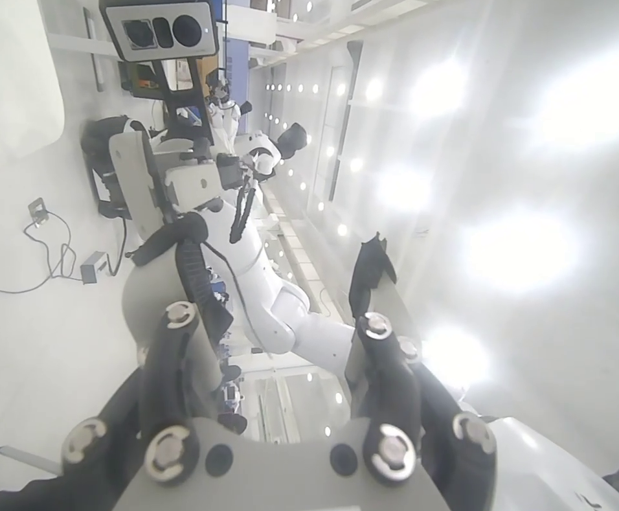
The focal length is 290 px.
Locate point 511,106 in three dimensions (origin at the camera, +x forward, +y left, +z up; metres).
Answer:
(3.654, -2.404, 1.785)

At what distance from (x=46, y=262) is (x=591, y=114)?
182.86 inches

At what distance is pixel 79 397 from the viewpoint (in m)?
1.692

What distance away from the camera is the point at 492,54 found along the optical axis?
385.0cm

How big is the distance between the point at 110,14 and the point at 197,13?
0.163 feet

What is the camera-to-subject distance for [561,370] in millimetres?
3334

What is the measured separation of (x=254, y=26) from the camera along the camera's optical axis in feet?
18.097

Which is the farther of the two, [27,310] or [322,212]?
[322,212]

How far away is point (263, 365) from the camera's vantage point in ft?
21.162

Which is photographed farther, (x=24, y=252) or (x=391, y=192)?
(x=391, y=192)

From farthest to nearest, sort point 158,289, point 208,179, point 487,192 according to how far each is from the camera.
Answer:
point 487,192, point 208,179, point 158,289

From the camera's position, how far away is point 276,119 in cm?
772.0

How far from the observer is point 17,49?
27.4cm

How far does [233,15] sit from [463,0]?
378.7 centimetres

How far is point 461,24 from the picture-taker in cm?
419.2

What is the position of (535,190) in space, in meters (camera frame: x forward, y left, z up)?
(3.453, -2.519, 0.727)

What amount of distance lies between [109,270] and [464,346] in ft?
14.816

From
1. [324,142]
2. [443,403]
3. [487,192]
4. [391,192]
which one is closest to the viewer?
[443,403]

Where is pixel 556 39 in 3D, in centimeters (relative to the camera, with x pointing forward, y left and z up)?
(330.2, -263.0, 232.0)

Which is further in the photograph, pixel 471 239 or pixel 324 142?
pixel 324 142

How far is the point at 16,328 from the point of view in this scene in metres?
1.176

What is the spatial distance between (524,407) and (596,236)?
214.1cm

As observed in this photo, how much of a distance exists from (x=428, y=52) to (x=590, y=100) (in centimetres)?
245.4
